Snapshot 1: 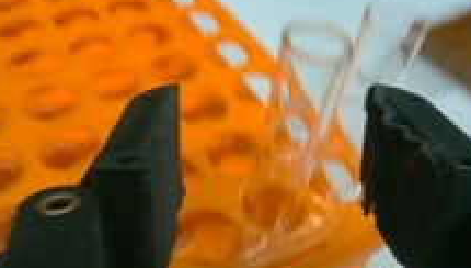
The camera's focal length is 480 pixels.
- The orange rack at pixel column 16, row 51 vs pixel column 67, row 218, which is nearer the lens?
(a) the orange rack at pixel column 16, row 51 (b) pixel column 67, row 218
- (b) pixel column 67, row 218
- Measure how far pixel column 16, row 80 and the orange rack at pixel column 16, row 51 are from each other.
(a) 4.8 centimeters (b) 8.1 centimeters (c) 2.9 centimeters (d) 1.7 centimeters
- (d) 1.7 centimeters
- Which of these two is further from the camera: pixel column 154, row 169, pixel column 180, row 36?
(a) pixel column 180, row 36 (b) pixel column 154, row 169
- (a) pixel column 180, row 36
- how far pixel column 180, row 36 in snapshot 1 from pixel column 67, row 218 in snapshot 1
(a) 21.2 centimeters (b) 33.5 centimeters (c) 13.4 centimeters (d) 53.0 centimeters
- (c) 13.4 centimeters
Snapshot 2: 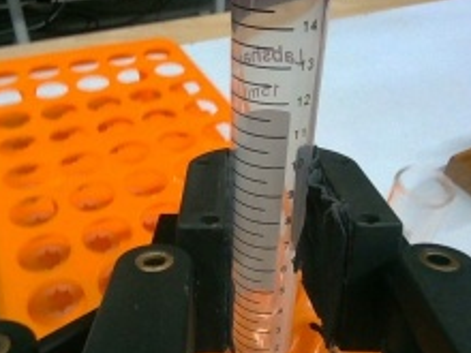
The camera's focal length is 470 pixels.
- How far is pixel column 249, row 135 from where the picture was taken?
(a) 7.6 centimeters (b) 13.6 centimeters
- (a) 7.6 centimeters
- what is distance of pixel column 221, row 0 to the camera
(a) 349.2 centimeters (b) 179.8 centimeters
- (b) 179.8 centimeters
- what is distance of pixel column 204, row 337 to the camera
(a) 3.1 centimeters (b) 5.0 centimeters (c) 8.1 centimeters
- (c) 8.1 centimeters
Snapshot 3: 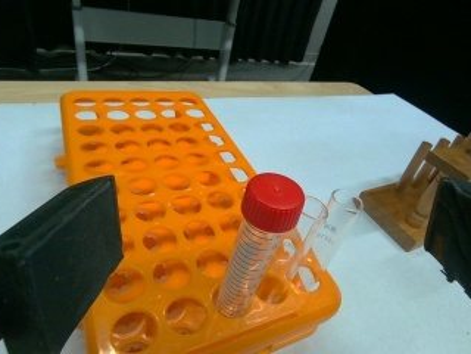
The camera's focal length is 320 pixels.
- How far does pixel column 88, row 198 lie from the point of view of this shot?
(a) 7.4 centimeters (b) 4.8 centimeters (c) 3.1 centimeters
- (a) 7.4 centimeters
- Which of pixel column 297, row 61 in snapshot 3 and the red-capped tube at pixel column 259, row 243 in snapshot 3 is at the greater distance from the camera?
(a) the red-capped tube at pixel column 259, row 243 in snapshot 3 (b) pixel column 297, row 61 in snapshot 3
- (b) pixel column 297, row 61 in snapshot 3
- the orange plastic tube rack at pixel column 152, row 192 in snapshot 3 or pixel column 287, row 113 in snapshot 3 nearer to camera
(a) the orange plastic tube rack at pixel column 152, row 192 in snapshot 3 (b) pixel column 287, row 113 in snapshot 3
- (a) the orange plastic tube rack at pixel column 152, row 192 in snapshot 3
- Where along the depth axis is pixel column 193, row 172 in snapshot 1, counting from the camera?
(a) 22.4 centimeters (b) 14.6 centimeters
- (b) 14.6 centimeters
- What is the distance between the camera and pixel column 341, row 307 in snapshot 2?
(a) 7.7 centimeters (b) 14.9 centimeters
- (a) 7.7 centimeters
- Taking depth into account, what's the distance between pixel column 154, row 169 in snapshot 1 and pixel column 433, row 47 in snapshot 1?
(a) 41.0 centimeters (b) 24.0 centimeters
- (b) 24.0 centimeters
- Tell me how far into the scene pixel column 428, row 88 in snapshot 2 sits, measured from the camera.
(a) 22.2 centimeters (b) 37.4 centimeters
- (b) 37.4 centimeters
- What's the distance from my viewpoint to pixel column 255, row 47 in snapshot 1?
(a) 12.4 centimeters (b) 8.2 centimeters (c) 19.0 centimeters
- (c) 19.0 centimeters
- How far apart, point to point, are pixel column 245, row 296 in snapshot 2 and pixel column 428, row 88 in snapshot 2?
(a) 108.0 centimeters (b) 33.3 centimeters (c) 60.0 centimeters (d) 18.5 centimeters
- (b) 33.3 centimeters
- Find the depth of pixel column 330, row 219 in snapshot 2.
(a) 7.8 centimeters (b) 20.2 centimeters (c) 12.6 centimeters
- (a) 7.8 centimeters
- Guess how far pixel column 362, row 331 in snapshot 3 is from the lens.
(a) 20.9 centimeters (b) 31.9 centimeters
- (a) 20.9 centimeters
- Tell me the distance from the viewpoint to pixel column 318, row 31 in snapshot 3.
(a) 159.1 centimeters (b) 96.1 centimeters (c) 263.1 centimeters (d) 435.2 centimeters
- (c) 263.1 centimeters
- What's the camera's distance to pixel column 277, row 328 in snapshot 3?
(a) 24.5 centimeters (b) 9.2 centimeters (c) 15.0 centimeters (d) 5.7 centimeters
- (c) 15.0 centimeters
